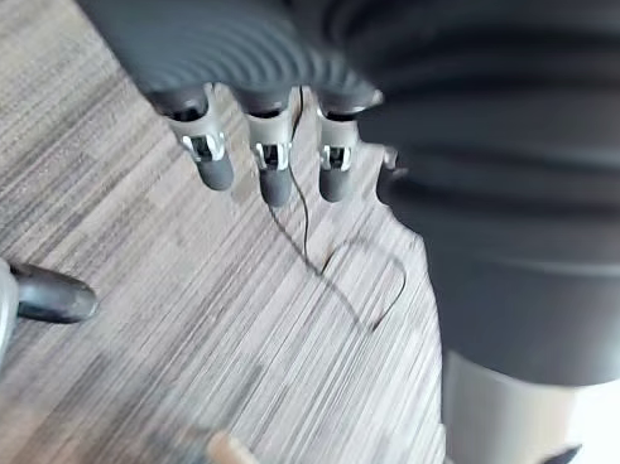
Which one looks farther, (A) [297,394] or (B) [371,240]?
(B) [371,240]

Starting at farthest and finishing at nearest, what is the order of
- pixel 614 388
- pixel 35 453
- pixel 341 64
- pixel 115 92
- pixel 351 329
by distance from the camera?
pixel 351 329, pixel 115 92, pixel 35 453, pixel 341 64, pixel 614 388

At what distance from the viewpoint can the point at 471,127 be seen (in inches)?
2.10

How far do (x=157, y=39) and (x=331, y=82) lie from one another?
0.038 m

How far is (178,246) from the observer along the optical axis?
2.054 feet

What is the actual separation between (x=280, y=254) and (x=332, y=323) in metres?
0.181

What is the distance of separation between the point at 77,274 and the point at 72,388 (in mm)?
158

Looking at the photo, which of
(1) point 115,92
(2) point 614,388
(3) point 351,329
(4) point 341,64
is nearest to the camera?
(2) point 614,388

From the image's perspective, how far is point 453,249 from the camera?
59mm

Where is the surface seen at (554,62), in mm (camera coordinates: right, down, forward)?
(30, -20, 48)

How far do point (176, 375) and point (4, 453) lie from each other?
22.1 cm

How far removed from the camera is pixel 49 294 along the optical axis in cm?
50.2

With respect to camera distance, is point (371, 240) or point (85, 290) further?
point (371, 240)

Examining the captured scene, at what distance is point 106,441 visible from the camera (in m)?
0.528

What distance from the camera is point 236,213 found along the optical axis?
27.19 inches

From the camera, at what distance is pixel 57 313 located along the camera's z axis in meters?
0.510

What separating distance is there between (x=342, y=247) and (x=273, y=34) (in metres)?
0.743

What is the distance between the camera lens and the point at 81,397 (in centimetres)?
52.1

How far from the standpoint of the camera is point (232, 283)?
2.187 feet

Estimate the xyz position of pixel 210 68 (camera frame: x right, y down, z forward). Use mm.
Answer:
(-23, -37, 90)

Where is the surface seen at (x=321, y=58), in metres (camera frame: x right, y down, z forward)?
(0.002, -0.036, 0.082)

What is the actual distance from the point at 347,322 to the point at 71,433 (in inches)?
19.71
